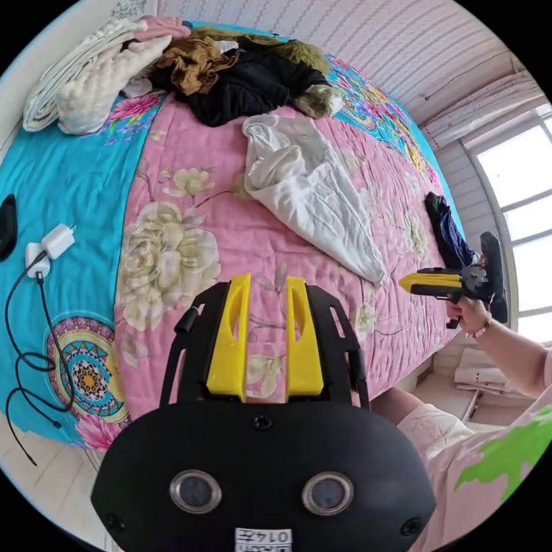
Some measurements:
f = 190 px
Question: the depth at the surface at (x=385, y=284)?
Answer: Somewhere near 34.4cm.

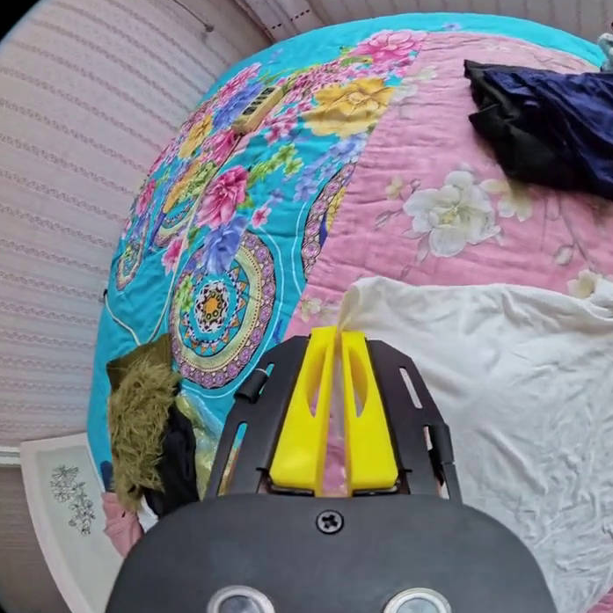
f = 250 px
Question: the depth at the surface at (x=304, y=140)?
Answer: Somewhere near 37.3cm.

